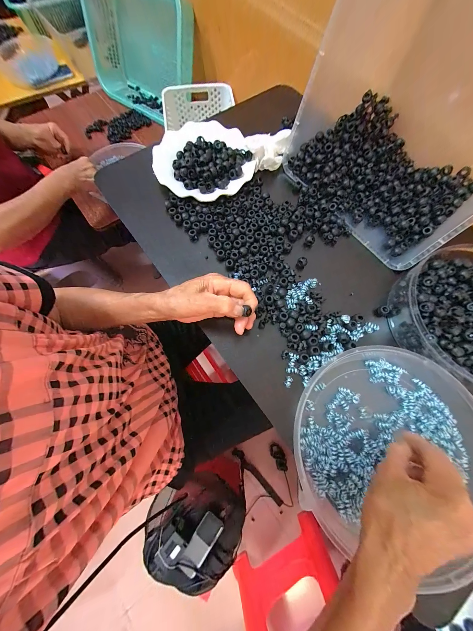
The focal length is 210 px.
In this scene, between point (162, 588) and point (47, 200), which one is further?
point (162, 588)

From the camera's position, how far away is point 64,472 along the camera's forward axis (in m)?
0.183

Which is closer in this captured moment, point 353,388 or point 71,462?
point 71,462

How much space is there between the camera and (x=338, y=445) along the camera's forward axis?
0.264m

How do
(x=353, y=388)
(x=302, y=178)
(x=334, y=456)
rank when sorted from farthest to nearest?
(x=302, y=178) > (x=353, y=388) > (x=334, y=456)

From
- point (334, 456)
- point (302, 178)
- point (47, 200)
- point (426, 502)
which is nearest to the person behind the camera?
point (426, 502)

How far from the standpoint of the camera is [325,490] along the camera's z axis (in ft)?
0.816

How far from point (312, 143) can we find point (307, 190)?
3.08 inches

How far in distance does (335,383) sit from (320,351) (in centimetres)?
4.8

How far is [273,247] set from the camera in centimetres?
34.9

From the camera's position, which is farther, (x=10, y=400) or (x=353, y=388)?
(x=353, y=388)

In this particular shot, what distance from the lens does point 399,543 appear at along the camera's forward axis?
0.568 ft

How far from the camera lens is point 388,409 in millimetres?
280

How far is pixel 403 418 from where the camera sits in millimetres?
276

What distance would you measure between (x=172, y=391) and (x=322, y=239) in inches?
15.48

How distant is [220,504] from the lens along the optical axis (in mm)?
557

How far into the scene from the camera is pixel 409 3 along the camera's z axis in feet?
0.855

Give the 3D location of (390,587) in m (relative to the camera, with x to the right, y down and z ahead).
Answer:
(0.119, 0.211, 0.164)

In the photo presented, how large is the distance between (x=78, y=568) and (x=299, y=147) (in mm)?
598

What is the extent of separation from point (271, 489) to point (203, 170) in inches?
43.26

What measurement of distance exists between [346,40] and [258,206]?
211 mm

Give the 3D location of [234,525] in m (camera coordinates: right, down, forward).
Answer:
(-0.005, 0.581, 0.588)

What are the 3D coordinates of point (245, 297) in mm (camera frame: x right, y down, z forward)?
(11, -23, 276)
